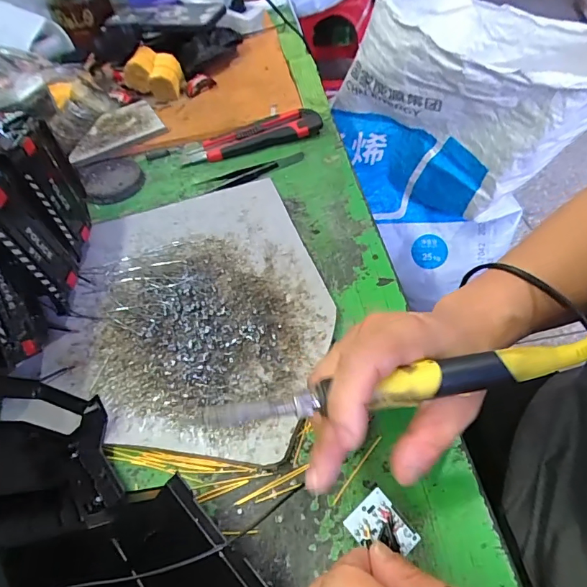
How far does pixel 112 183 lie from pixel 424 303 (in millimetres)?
733

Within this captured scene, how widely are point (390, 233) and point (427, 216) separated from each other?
8.9 centimetres

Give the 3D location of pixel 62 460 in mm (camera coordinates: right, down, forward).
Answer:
(-144, 104, 267)

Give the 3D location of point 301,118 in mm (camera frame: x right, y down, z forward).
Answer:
(10, -204, 499)

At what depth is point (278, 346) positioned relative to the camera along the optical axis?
0.321 meters

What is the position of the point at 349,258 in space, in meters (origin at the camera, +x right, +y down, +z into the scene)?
(0.051, -0.031, 0.385)

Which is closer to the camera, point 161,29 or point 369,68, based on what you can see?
point 161,29

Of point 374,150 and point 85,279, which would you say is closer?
point 85,279

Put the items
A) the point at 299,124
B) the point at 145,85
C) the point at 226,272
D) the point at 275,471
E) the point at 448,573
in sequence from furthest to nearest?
the point at 145,85 → the point at 299,124 → the point at 226,272 → the point at 275,471 → the point at 448,573

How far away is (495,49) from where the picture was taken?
0.801 metres

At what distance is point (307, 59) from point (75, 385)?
0.562 meters

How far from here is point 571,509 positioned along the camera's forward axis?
27.4cm

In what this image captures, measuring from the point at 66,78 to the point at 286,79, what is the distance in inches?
11.38

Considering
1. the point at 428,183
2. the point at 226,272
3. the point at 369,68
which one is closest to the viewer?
the point at 226,272

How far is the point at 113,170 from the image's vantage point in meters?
0.498

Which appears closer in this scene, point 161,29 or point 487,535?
point 487,535

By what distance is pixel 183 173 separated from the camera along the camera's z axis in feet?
1.602

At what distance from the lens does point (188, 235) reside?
0.405 m

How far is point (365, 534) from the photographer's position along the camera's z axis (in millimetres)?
212

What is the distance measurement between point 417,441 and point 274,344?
13.9cm

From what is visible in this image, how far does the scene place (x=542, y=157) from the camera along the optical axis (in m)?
0.691

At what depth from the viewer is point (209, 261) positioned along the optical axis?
383mm

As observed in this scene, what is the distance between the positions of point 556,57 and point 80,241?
800 mm
